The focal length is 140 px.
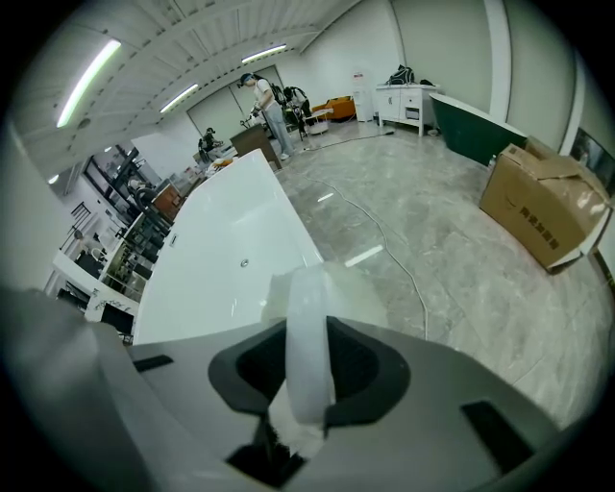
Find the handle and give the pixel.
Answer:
[309,336]

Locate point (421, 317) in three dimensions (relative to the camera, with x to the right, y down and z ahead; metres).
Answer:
(0.516, 0.327, 0.548)

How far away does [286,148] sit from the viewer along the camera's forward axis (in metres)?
2.240

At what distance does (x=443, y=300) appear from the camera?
0.547 metres

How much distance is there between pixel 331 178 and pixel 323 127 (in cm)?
241.1

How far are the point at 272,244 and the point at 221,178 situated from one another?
2.543 feet

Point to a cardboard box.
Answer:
[542, 203]

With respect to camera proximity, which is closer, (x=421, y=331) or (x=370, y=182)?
(x=421, y=331)

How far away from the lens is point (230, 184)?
3.627 ft

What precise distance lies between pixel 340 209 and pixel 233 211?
95.6 centimetres

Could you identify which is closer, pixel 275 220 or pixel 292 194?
pixel 275 220

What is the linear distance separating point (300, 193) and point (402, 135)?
2022mm

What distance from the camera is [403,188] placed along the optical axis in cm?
106.0

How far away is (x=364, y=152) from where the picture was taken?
64.72 inches

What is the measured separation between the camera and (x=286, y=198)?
1.261 feet

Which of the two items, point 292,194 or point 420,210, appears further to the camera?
point 292,194

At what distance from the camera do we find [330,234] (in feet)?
3.329

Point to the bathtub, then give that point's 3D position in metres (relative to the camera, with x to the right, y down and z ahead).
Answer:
[216,278], at (-0.603, 0.192, 0.817)

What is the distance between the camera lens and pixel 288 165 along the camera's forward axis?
2.073 metres

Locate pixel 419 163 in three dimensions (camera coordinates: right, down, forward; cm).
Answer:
(114.6, -89.7, 120.5)
